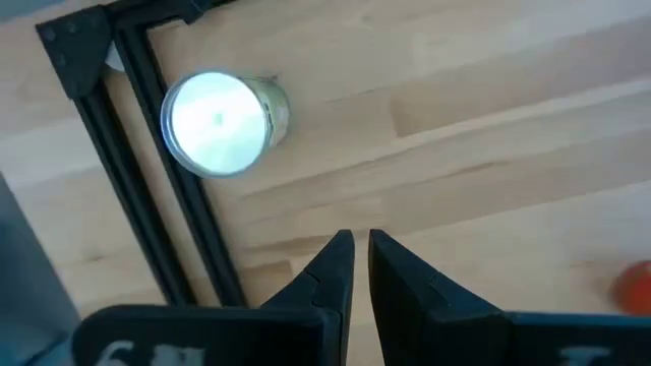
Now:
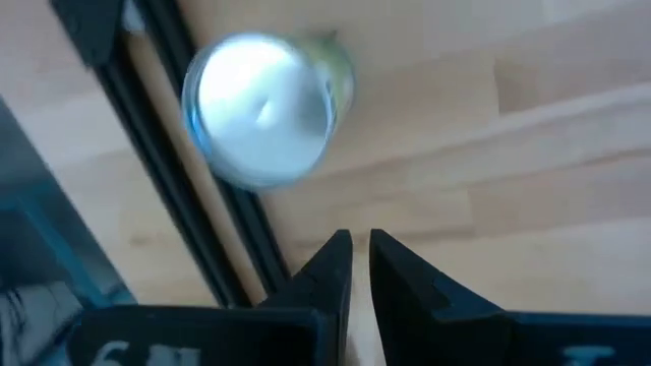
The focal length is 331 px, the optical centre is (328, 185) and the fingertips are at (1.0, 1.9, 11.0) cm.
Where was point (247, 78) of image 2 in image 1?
[208, 103]
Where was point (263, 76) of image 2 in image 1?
[220, 101]
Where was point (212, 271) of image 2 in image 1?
[168, 282]
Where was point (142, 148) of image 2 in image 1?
[111, 165]
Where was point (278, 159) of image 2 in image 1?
[230, 160]
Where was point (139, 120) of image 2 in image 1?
[111, 142]
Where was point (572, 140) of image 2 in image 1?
[449, 155]
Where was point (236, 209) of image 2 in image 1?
[194, 221]
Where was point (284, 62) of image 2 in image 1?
[235, 91]
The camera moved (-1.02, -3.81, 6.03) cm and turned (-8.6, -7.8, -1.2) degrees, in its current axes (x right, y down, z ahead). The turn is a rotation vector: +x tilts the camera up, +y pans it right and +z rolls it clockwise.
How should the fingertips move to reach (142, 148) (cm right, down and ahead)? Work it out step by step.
In image 1: (111, 165)
Lens distortion: small
With the camera's turn undone = (111, 165) rotated by (8.6, 7.8, 1.2) degrees = (168, 114)
Parallax in y = 114 − 148 = -34 px
Pixels from centre = 114 − 185 = -71 px
Depth = (focal length × move down − pixels from centre × move ahead) / parallax = (331 × (-3.81) − (-71) × 6.03) / (-34) = (-1261.11 − (-428.13)) / (-34) = -832.98 / (-34) = 24.5 cm
Right of the camera = (x − centre x) × depth / focal length = (142 − 328) × 24.5 / 331 = -13.8 cm
Down from the camera = (y − centre y) × depth / focal length = (148 − 185) × 24.5 / 331 = -2.7 cm
From the fingertips = (right, down, depth) − fingertips = (-13.8, -2.7, 24.5) − (1.0, 1.9, 11.0) = (-14.8, -4.6, 13.5) cm
If I closed now, would that point be between the fingertips? no
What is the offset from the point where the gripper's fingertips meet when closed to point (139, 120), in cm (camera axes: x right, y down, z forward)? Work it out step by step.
In image 1: (111, 142)
Lens distortion: small
With the camera's turn undone = (111, 142) rotated by (8.6, 7.8, 1.2) degrees = (166, 91)
Parallax in y = 91 − 120 = -29 px
Pixels from centre = 91 − 185 = -94 px
Depth = (focal length × move down − pixels from centre × move ahead) / parallax = (331 × (-3.81) − (-94) × 6.03) / (-29) = (-1261.11 − (-566.82)) / (-29) = -694.29 / (-29) = 23.9 cm
Right of the camera ≈ -13.8 cm
Down from the camera ≈ -4.8 cm
From the fingertips = (right, down, depth) − fingertips = (-13.8, -4.8, 23.9) − (1.0, 1.9, 11.0) = (-14.8, -6.7, 12.9) cm
If I closed now, would that point be between the fingertips? no
